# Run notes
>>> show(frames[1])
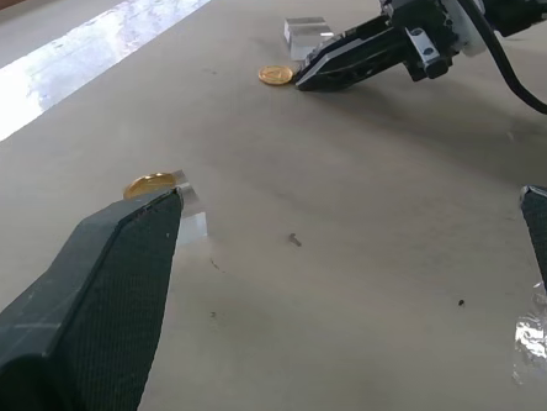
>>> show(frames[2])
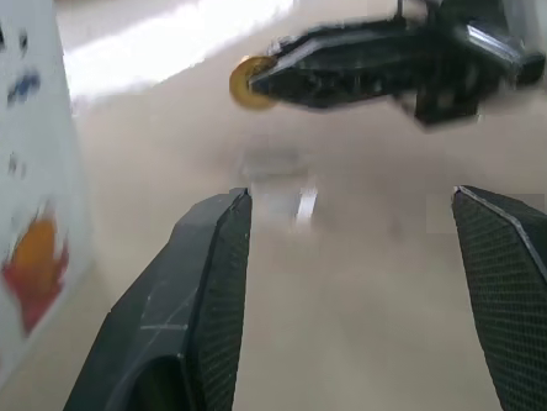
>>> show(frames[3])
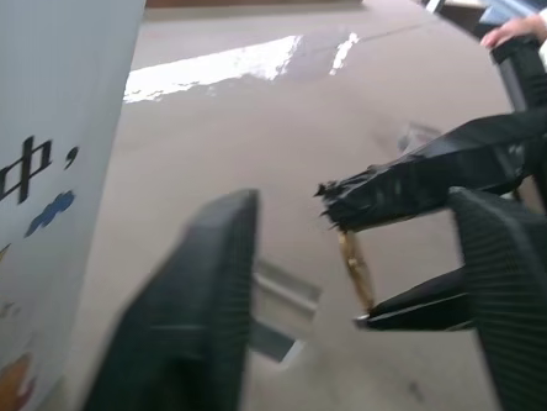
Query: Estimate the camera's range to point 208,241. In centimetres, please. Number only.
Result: 8.2
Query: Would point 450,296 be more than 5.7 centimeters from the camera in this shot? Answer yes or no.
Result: yes
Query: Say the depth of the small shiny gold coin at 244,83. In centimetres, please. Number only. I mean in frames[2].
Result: 19.7
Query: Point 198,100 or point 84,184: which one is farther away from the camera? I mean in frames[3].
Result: point 198,100
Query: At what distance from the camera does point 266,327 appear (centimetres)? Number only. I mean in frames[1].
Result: 19.5
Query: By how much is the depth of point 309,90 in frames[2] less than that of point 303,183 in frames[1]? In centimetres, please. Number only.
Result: 6.3
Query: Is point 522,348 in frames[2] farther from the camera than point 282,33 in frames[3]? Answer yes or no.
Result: no
